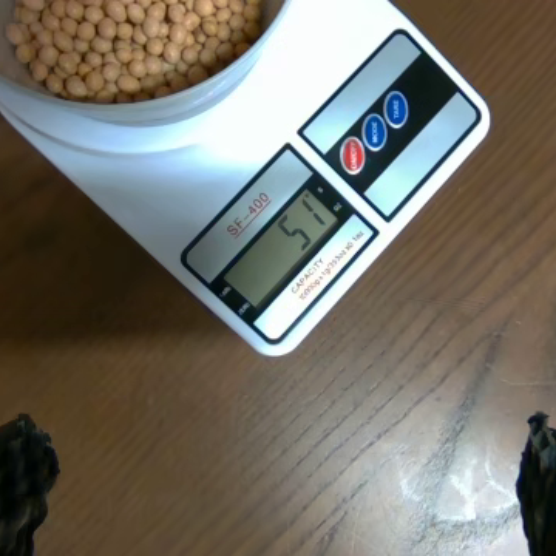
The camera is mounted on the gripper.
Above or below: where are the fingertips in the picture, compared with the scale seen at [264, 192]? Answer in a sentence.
The fingertips appear below the scale seen at [264, 192] in the picture.

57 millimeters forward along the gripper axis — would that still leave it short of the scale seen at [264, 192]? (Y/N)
Y

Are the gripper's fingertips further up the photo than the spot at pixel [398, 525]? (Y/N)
Y.

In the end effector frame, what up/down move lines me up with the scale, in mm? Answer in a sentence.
In the wrist camera image, the vertical offset of the scale from the gripper's pointing line is 12 millimeters up.

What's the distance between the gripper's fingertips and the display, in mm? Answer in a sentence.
The gap from the gripper tips to the display is around 132 millimeters.

